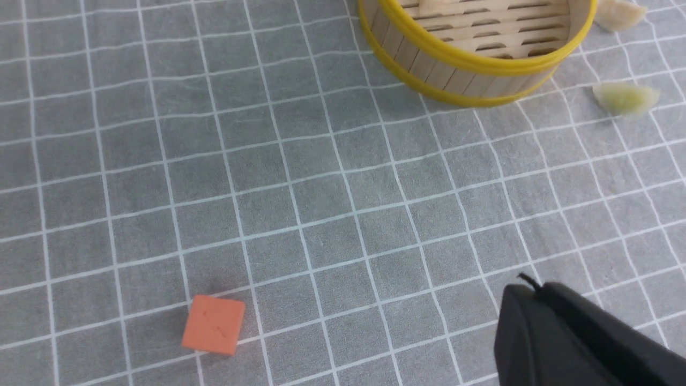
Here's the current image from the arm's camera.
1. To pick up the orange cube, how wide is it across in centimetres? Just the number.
3.7
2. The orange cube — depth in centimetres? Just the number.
34.2
